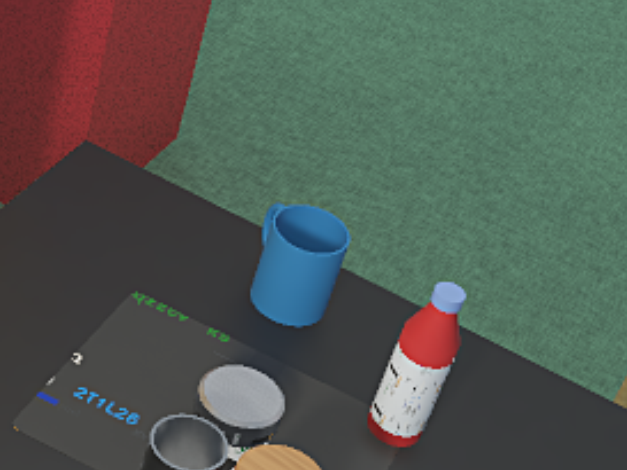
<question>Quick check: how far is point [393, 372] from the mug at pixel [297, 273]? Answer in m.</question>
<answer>0.17 meters</answer>
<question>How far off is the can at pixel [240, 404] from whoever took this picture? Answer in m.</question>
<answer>1.43 meters</answer>
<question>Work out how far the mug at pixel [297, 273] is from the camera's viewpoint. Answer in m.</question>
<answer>1.56 meters</answer>
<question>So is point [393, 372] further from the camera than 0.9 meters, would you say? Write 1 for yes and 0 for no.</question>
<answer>1</answer>
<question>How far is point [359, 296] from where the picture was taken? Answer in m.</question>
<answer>1.67 meters</answer>
